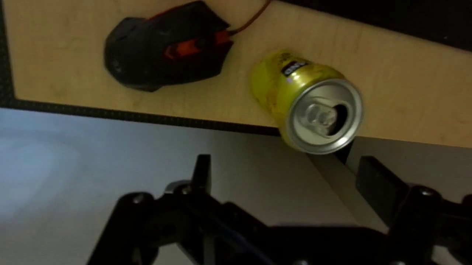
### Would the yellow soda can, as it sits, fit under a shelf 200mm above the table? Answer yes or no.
Yes

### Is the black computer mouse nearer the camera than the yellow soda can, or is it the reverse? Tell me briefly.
The yellow soda can.

